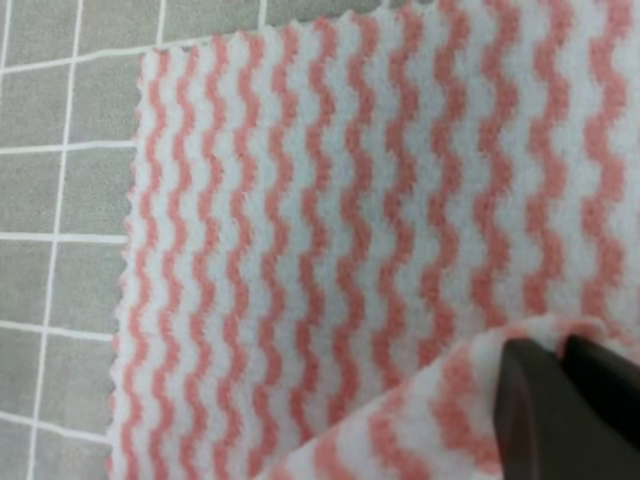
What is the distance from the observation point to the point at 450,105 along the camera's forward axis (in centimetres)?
18.7

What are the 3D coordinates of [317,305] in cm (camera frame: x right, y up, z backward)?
(0.3, -1.6, -20.0)

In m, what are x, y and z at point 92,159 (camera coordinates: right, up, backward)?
(-0.090, 0.041, -0.255)

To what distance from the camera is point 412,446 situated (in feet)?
0.436

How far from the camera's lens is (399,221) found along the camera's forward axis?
190 mm

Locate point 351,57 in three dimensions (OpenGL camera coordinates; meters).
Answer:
(0.014, 0.066, -0.203)

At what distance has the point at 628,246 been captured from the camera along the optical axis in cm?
16.3

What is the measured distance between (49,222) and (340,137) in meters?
0.139

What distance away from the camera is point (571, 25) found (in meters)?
0.174

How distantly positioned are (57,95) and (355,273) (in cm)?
16.3

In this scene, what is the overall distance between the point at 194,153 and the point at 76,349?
0.094 m

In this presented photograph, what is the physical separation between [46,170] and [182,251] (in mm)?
86

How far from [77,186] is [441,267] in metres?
0.159

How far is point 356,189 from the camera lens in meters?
0.198

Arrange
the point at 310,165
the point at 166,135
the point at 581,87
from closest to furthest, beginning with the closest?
1. the point at 581,87
2. the point at 310,165
3. the point at 166,135

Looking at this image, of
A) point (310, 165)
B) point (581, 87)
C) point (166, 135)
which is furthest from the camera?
point (166, 135)

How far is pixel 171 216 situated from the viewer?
23.1cm

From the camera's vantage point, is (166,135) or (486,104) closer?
(486,104)

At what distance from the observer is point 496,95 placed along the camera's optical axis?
0.181 m

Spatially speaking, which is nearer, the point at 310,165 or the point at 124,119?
the point at 310,165

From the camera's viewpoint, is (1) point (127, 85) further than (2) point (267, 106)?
Yes

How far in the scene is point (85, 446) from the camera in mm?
242
